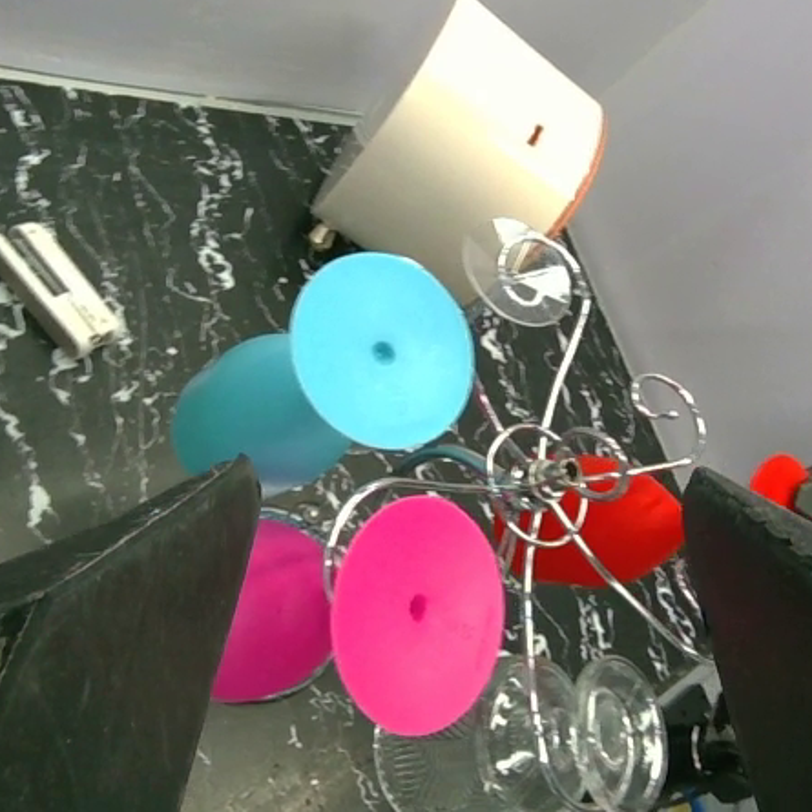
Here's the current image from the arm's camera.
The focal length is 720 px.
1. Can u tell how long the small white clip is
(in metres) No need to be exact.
0.10
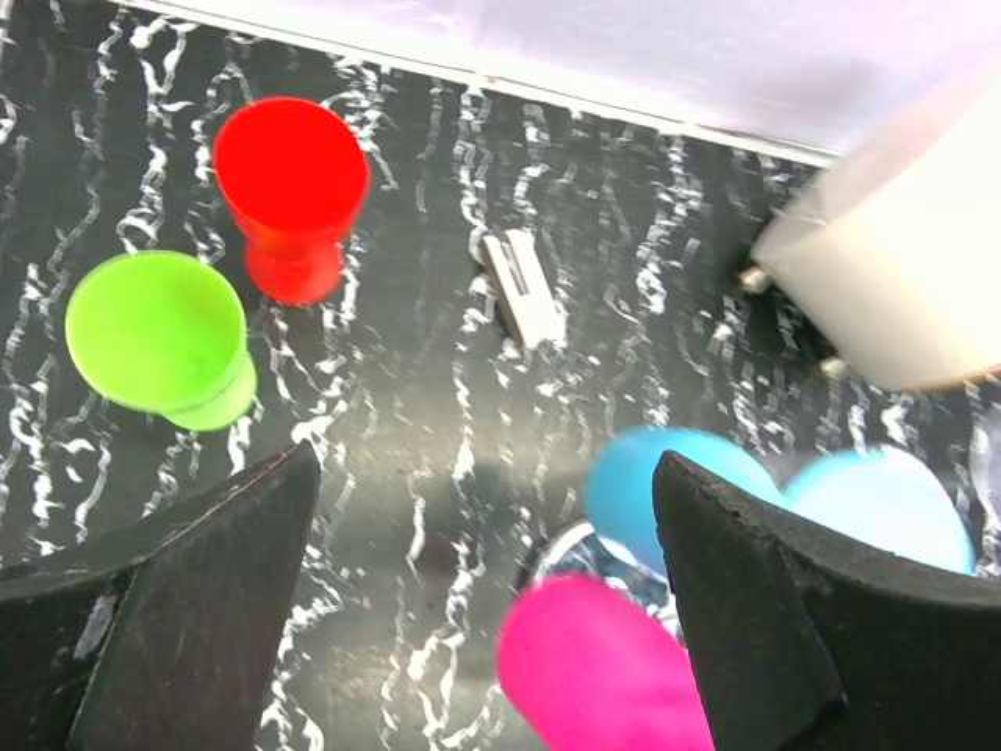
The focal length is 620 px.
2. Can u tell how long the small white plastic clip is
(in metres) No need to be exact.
0.10
